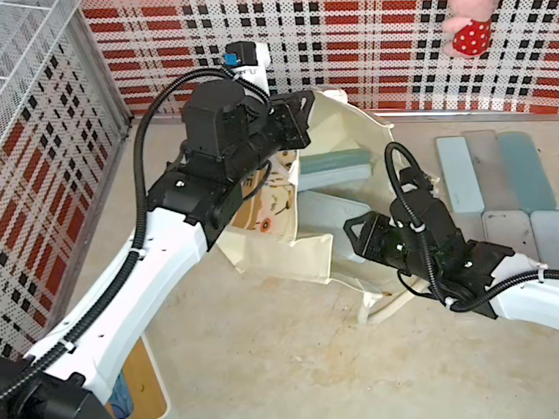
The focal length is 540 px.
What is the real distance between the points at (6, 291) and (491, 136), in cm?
96.1
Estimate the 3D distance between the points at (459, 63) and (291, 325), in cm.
67.4
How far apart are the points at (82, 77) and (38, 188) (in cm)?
27.3
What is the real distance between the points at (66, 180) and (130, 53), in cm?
29.5
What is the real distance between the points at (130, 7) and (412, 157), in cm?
68.2
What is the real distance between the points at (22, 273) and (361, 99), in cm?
77.2
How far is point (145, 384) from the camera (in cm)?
80.1
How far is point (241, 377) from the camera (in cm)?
86.6
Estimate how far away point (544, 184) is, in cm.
110.5
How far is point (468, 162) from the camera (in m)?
1.125
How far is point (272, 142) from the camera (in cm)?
66.0
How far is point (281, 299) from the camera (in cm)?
95.2
